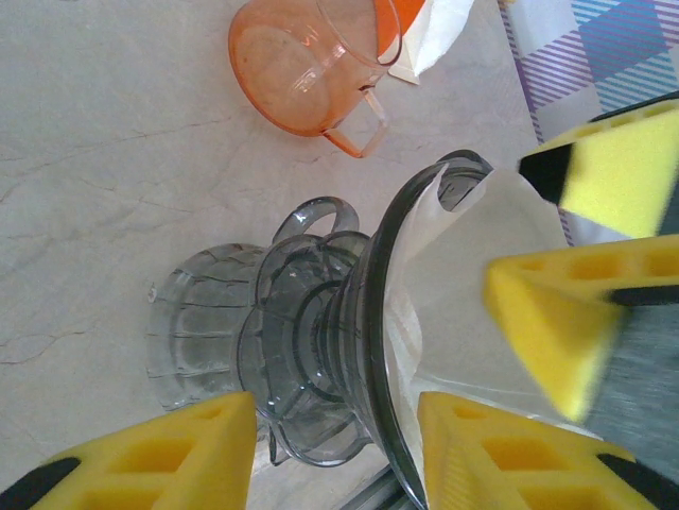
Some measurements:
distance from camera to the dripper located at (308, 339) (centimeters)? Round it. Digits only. 16
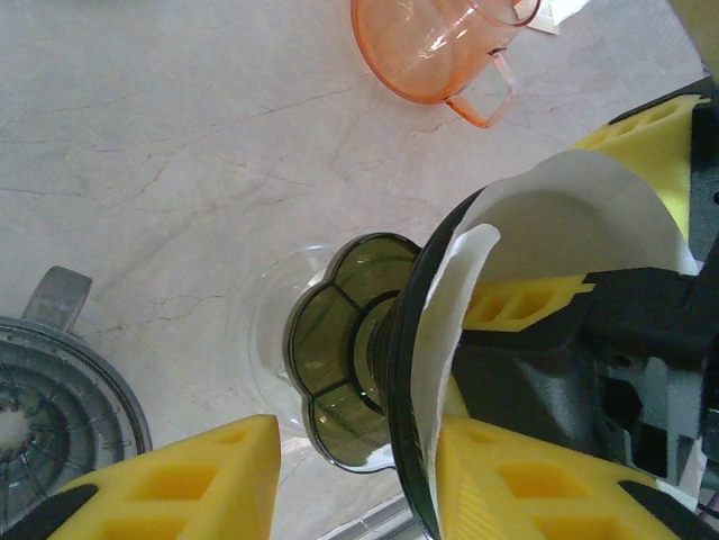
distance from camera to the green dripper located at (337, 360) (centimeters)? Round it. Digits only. 16
